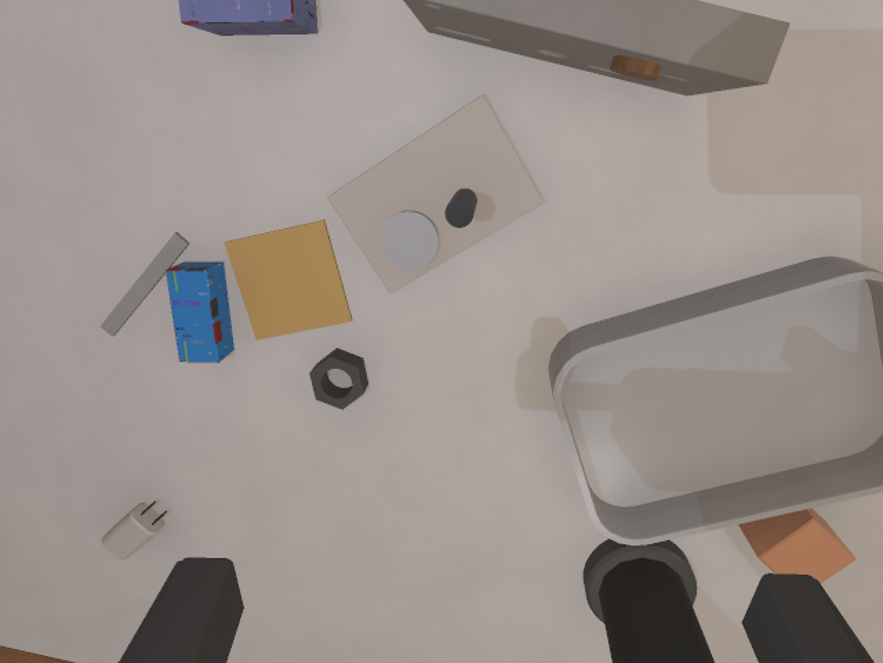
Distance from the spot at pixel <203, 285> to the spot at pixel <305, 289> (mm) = 73 mm
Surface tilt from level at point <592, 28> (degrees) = 0°
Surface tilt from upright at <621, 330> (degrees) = 0°
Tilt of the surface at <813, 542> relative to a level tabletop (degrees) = 0°
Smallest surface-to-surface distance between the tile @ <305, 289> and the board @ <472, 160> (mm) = 13 mm
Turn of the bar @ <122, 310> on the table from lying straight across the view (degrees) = 46°
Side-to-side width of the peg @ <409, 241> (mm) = 41 mm
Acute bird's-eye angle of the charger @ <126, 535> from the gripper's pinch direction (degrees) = 43°
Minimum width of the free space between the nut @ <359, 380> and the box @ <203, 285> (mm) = 67 mm
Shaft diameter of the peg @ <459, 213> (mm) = 17 mm
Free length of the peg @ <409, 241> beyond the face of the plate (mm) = 7 mm
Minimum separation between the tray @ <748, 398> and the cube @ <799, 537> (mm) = 9 mm
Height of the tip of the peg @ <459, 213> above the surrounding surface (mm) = 65 mm
